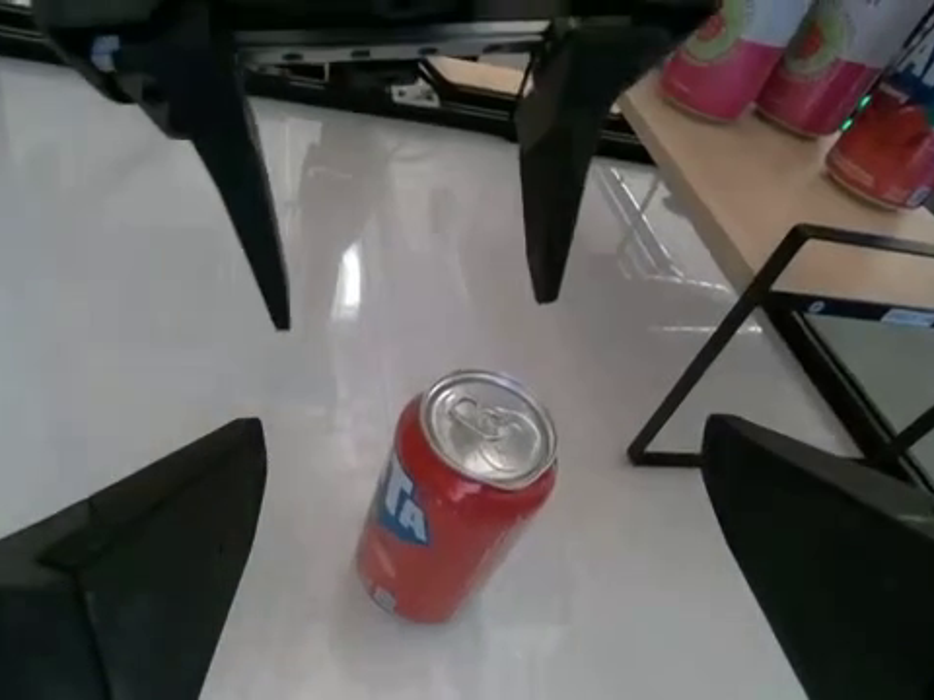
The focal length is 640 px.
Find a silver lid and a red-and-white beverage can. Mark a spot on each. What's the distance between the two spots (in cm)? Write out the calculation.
Silver lid: pixel (489, 426), depth: about 23.6 cm
Red-and-white beverage can: pixel (847, 41), depth: about 41.7 cm
Difference across the image: about 34.6 cm
Depth difference = 41.7 - 23.6 = 18.1 cm
Straight-line distance = sqrt(difference across the image^2 + depth difference^2) = sqrt(34.6^2 + 18.1^2) = 39.0 cm
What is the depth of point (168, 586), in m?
0.074
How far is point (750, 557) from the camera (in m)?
0.095
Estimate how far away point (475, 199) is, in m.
0.577
